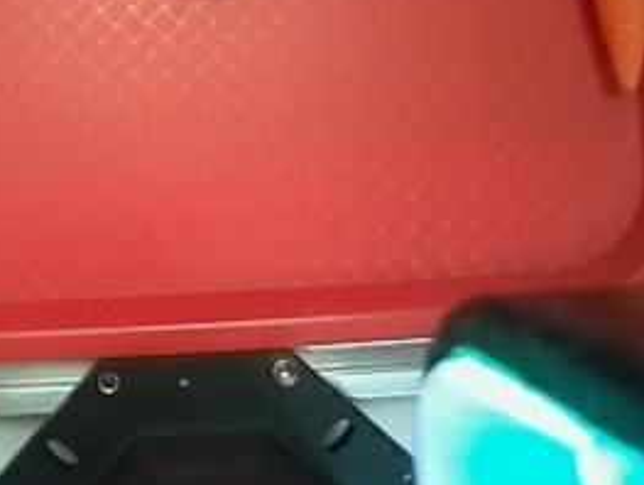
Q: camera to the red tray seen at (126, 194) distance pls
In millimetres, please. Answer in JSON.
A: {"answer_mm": 299}
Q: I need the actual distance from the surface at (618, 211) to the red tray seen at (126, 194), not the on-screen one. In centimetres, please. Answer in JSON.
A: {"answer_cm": 19.2}
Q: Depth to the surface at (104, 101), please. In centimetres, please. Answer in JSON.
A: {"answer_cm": 29.6}
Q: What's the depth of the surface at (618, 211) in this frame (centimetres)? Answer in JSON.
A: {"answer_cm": 34.2}
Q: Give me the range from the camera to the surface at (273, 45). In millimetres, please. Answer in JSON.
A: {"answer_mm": 309}
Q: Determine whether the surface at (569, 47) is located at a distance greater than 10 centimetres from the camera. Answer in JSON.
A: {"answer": true}
